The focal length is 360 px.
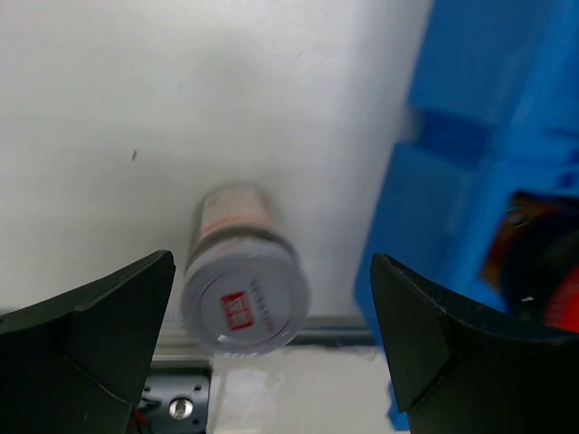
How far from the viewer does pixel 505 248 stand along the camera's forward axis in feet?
0.567

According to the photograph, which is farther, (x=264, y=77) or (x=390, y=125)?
(x=390, y=125)

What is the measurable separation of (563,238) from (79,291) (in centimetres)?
18.6

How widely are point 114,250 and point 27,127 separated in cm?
9.1

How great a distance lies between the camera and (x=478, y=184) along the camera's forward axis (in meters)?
0.146

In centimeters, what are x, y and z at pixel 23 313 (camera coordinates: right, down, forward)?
(-6.2, 2.2, 8.4)

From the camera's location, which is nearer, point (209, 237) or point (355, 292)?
point (209, 237)

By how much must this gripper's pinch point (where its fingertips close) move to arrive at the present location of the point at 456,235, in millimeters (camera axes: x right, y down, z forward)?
(83, -10, 8)

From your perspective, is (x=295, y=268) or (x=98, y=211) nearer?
(x=295, y=268)

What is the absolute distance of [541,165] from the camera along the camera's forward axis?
0.461 feet

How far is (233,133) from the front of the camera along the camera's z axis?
0.740 feet

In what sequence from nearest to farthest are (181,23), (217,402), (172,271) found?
(172,271) → (181,23) → (217,402)

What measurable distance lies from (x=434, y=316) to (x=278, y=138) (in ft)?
0.555

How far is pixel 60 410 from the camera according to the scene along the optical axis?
0.255 feet

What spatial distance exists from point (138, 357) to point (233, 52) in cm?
17.1

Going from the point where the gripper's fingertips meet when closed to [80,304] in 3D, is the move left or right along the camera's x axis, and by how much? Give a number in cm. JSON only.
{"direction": "left", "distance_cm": 4.5}

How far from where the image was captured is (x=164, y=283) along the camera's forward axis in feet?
0.457

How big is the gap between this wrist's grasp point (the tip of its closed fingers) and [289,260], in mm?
17

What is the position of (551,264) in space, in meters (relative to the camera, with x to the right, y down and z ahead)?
(0.114, 0.019, 0.149)

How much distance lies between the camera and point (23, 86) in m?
0.198

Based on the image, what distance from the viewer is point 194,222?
0.805ft

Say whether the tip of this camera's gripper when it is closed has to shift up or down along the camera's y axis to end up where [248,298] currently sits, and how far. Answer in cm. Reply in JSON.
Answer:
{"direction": "down", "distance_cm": 1.9}

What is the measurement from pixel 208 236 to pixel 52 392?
0.356ft

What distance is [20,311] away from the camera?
8.1 centimetres

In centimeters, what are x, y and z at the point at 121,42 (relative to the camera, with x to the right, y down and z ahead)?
(-9.0, -10.0, 19.7)

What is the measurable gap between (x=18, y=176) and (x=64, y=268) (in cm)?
6.7

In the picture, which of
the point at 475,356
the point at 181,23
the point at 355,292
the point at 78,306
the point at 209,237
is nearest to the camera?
the point at 475,356
